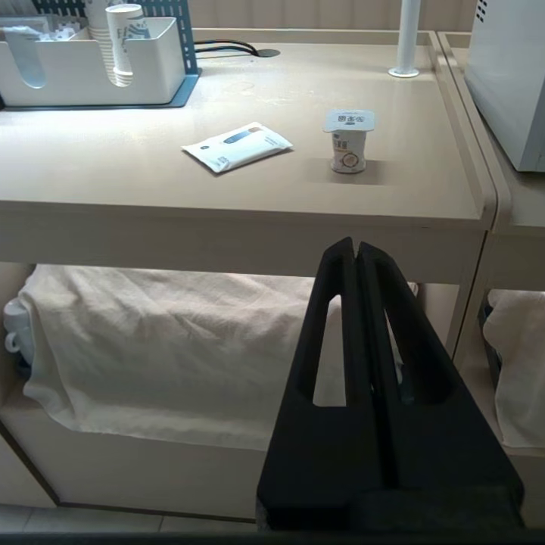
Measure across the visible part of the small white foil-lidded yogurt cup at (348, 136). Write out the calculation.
Real size ≈ 7.8 cm
Endpoints: (348, 110), (348, 172)
Size in the image = 172 - 110 = 62 px
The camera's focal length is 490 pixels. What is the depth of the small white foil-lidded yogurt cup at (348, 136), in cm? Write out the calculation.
Distance = focal length · real size / size in the image = 490 · 7.8 / 62 = 61.6 cm
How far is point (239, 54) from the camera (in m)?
1.025
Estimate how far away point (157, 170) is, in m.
0.645
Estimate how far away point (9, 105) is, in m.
0.821
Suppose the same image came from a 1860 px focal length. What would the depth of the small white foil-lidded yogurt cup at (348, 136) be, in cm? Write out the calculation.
Distance = focal length · real size / size in the image = 1860 · 7.8 / 62 = 234.0 cm
